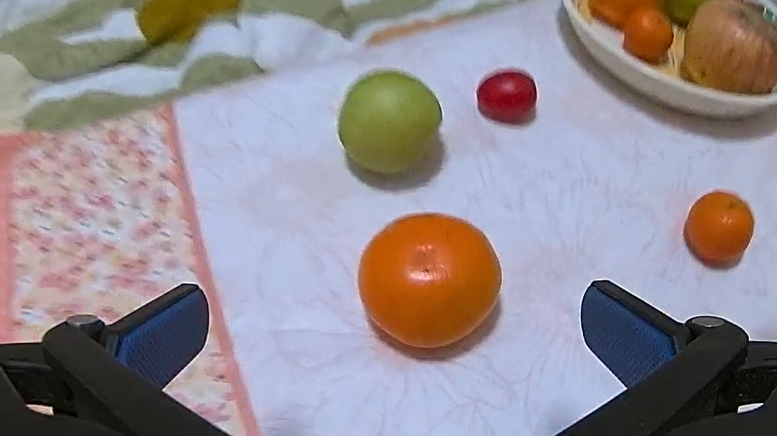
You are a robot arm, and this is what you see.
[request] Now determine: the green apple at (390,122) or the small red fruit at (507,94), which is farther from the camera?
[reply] small red fruit
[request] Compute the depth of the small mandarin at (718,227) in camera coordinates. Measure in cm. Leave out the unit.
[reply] 26.2
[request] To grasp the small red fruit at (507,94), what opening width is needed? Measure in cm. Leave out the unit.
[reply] 3.6
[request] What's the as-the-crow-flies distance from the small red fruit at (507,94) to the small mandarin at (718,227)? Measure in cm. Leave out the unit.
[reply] 14.0
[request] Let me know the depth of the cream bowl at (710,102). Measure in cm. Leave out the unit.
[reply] 31.9
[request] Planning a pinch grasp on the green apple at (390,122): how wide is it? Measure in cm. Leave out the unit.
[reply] 5.3
